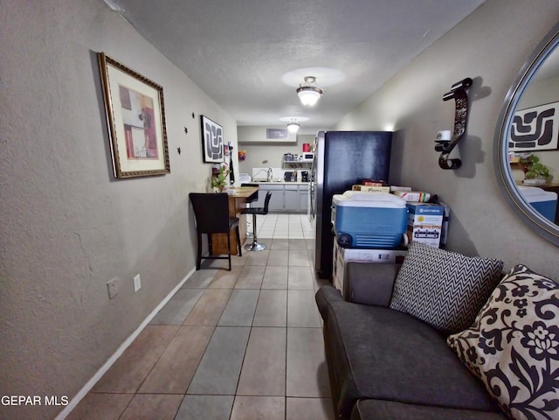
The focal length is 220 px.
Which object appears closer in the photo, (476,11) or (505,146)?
(505,146)

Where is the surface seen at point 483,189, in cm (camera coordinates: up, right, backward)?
(12, 118, -129)

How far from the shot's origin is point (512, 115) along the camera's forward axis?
109cm

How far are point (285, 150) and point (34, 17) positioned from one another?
218 inches

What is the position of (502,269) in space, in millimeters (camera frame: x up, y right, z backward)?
(-306, 1140, -1135)

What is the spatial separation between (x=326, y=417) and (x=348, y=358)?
419mm

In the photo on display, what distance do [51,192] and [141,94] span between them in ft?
3.36

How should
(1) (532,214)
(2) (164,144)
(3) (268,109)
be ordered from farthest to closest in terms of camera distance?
(3) (268,109), (2) (164,144), (1) (532,214)

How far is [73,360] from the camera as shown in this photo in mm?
1185

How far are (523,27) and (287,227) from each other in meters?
3.94

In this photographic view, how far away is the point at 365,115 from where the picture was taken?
3.36 meters

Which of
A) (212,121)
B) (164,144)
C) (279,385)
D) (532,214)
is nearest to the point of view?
(532,214)

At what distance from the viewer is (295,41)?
1.75 meters

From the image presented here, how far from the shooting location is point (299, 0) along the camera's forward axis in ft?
4.31

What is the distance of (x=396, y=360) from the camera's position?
0.97 m

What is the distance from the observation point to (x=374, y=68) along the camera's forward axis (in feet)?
7.39

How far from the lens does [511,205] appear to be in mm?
1108

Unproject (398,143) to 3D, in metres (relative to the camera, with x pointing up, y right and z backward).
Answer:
(0.69, 1.23, -2.29)

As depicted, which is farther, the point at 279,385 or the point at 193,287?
the point at 193,287

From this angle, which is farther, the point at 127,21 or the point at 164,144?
the point at 164,144

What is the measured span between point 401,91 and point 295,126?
2.54 metres

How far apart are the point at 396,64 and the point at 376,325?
232 cm

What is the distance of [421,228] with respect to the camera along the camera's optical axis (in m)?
1.59
